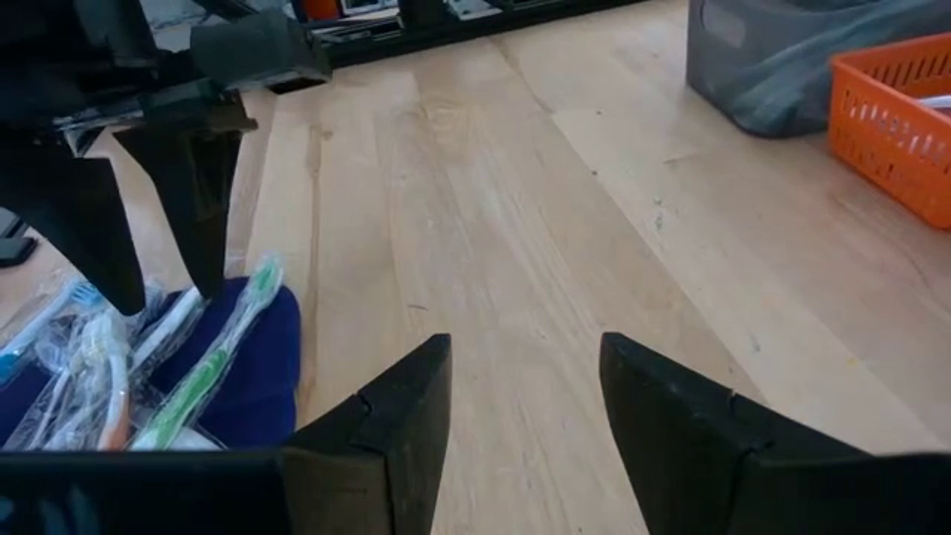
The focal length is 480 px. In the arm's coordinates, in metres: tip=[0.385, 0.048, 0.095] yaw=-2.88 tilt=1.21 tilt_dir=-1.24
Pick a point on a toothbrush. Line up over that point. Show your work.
Toothbrush: pixel (156, 437)
Spot straight below the gripper: (553, 521)
Error right in the picture ≈ -0.157 m
Error up in the picture ≈ 0.031 m
Picture right, in the arm's axes = (cos(yaw), sin(yaw)) = (cos(-2.88), sin(-2.88)) = (-0.966, -0.259)
Picture up, in the arm's axes = (-sin(yaw), cos(yaw)) = (0.259, -0.966)
Move = error right × picture right + error up × picture up = -0.157 × (-0.966, -0.259) + 0.031 × (0.259, -0.966) = (0.160, 0.011) m
Goal = tip + move = (0.385, 0.048) + (0.160, 0.011) = (0.545, 0.059) m
Length of the move = √(0.160² + 0.011²) = 0.160 m
Already lined up (within 0.02 m)? 0.160 ≥ 0.02, so no
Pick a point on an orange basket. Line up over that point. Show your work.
Orange basket: pixel (889, 134)
Spot straight below the gripper: (553, 521)
Error right in the picture ≈ 0.199 m
Error up in the picture ≈ 0.168 m
Picture right, in the arm's axes = (cos(yaw), sin(yaw)) = (cos(-2.88), sin(-2.88)) = (-0.966, -0.259)
Picture up, in the arm's axes = (-sin(yaw), cos(yaw)) = (0.259, -0.966)
Move = error right × picture right + error up × picture up = 0.199 × (-0.966, -0.259) + 0.168 × (0.259, -0.966) = (-0.149, -0.214) m
Goal = tip + move = (0.385, 0.048) + (-0.149, -0.214) = (0.236, -0.166) m
Length of the move = √((-0.149)² + (-0.214)²) = 0.261 m
Already lined up (within 0.02 m)? 0.261 ≥ 0.02, so no
